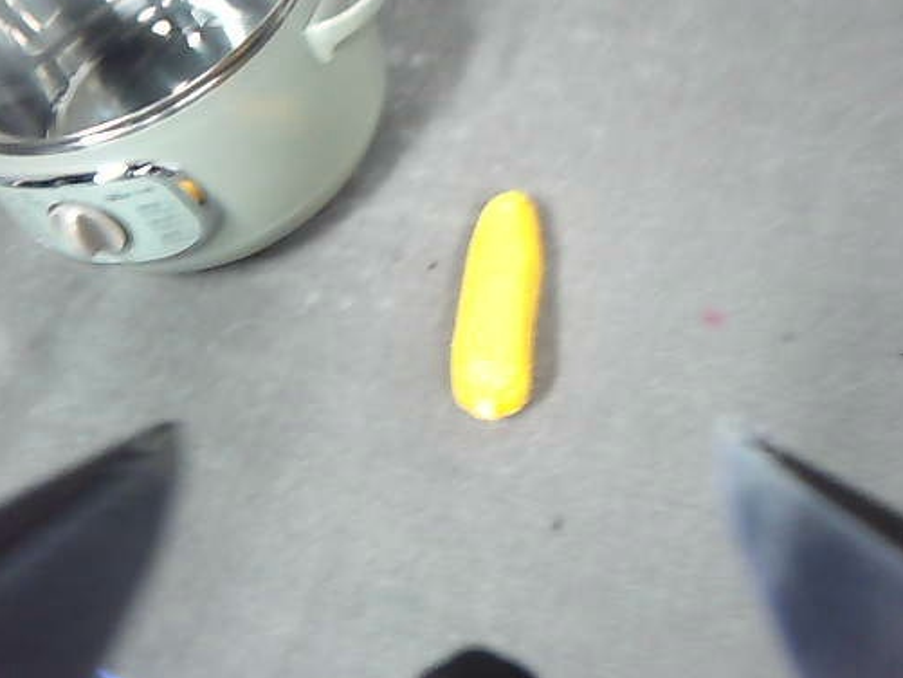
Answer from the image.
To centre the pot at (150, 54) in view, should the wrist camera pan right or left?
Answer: left
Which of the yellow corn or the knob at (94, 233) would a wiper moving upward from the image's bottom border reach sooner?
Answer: the yellow corn
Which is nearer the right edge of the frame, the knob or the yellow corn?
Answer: the yellow corn
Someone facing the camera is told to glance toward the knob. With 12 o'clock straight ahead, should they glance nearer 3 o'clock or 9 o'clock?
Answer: 3 o'clock
